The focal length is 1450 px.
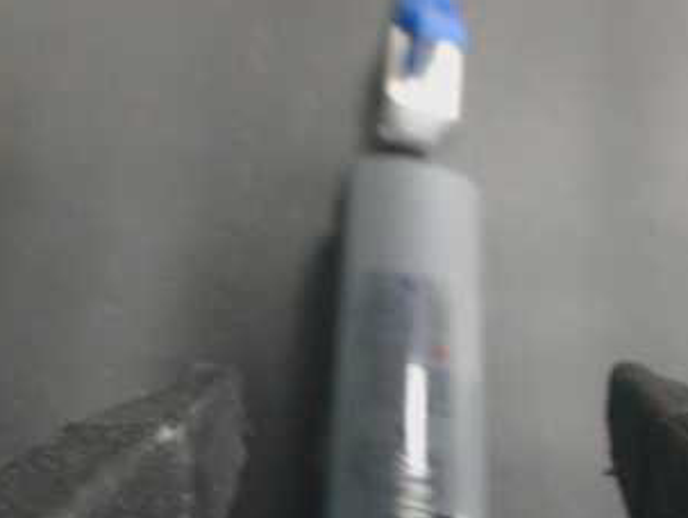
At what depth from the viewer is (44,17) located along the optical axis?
25.7cm

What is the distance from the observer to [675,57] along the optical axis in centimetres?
27.1

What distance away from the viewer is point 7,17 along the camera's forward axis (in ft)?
0.838

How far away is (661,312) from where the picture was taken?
243 mm
